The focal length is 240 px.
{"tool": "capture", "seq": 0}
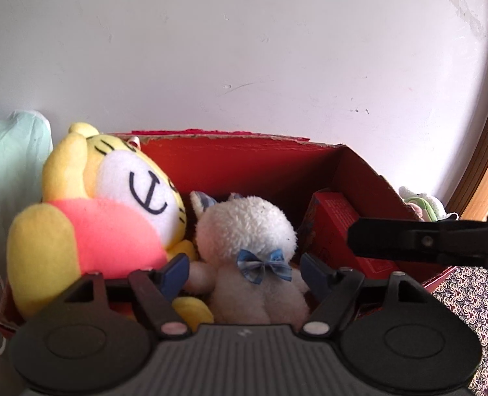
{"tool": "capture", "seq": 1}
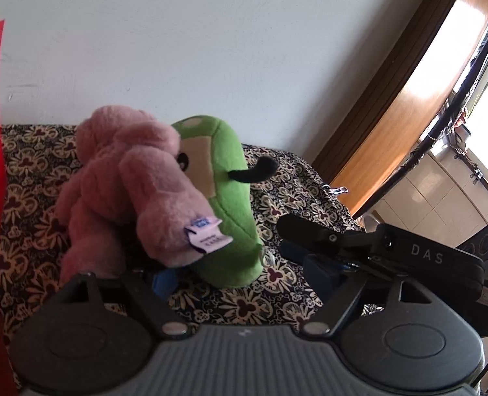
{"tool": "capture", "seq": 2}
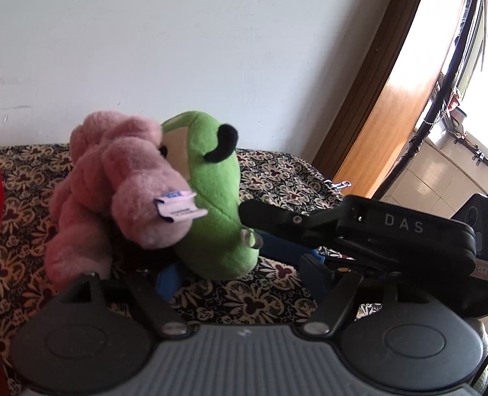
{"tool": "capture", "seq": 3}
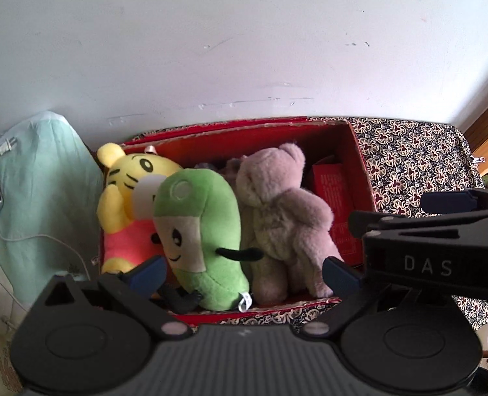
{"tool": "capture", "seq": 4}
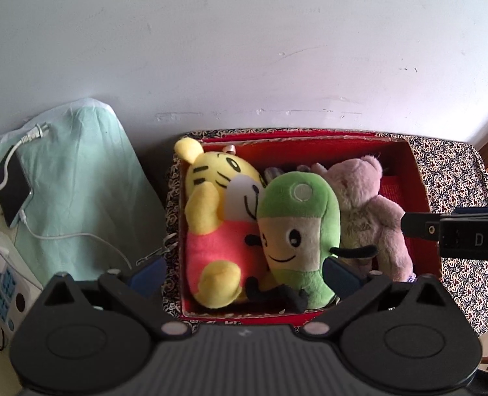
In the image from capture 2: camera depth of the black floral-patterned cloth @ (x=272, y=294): 17.2 cm
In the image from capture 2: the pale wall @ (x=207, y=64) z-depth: 26.4 cm
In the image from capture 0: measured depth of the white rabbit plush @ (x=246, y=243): 16.7 cm
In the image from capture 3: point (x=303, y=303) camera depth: 21.8 cm
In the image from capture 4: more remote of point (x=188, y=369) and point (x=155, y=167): point (x=155, y=167)
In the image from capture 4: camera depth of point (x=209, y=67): 31.8 cm
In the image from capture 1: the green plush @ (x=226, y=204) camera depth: 14.8 cm
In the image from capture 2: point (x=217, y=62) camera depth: 26.7 cm
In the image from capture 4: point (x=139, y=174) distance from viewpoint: 43.8 cm
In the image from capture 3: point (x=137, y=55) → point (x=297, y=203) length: 29.6 cm
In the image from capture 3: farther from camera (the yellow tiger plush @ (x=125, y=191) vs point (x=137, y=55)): point (x=137, y=55)
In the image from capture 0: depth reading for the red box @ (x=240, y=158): 24.2 cm
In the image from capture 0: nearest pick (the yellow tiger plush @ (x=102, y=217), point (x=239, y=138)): the yellow tiger plush @ (x=102, y=217)
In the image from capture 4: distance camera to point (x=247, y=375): 4.3 cm
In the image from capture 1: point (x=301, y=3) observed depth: 22.7 cm
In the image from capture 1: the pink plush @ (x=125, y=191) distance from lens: 12.3 cm
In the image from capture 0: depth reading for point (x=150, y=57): 27.0 cm
